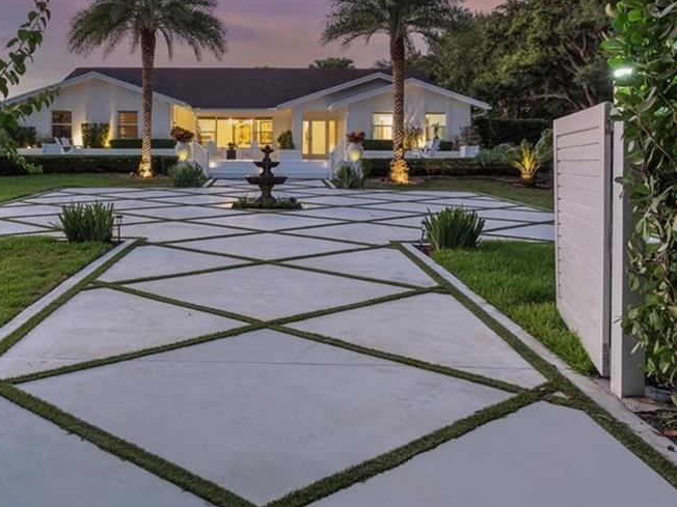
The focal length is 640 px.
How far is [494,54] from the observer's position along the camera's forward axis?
29525 mm

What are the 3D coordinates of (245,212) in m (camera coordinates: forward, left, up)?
(10.84, 1.66, 0.78)

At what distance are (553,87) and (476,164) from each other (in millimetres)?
8365

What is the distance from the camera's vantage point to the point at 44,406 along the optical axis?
9.50ft

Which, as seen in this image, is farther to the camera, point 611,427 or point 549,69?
point 549,69

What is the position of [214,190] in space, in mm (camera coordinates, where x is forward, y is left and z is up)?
(15490, 3167, 1662)

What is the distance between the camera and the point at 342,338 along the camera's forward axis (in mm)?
4119

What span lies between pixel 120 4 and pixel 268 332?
17.5 metres

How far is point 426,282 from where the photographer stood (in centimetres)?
585

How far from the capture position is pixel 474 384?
137 inches

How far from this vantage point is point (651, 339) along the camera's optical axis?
3114mm

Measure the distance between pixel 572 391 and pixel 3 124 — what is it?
10.1 feet

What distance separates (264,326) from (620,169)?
2.30 meters

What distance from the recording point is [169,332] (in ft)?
13.4

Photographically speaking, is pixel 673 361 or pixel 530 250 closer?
pixel 673 361

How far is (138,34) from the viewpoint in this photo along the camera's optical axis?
18.8 m

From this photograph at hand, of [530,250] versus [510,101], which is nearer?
[530,250]

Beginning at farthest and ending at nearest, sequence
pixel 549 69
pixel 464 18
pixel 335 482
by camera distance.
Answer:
pixel 549 69, pixel 464 18, pixel 335 482

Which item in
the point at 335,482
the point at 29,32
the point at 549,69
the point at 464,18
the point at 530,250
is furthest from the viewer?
the point at 549,69

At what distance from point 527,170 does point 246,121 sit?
1521 cm

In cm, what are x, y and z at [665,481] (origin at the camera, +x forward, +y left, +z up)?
(256, -111, -76)

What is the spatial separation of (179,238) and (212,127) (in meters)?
23.4

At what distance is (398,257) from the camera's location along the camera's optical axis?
23.0 feet
